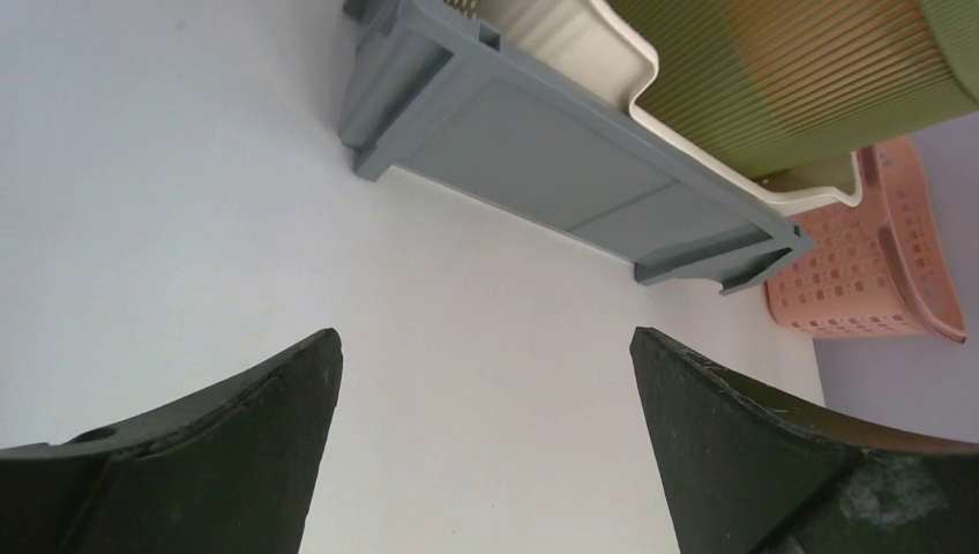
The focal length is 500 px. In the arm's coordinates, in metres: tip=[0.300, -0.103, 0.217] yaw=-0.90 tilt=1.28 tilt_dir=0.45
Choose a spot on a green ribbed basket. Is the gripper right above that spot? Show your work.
Green ribbed basket: pixel (797, 80)
Going straight down, the gripper lands at: (294, 396)
Error right in the image ≈ 0.219 m
Error up in the image ≈ 0.185 m
Image right, in the arm's axes = (cos(yaw), sin(yaw)) = (cos(-0.90), sin(-0.90)) = (0.622, -0.783)
Image up, in the arm's axes = (-sin(yaw), cos(yaw)) = (0.783, 0.622)
Move = error right * image right + error up * image up = 0.219 * (0.622, -0.783) + 0.185 * (0.783, 0.622) = (0.281, -0.056) m
Goal = tip + move = (0.300, -0.103) + (0.281, -0.056) = (0.581, -0.159) m
Distance to move = sqrt(0.281^2 + (-0.056)^2) = 0.287 m
Lined up (within 0.02 m)? 0.287 >= 0.02, so no
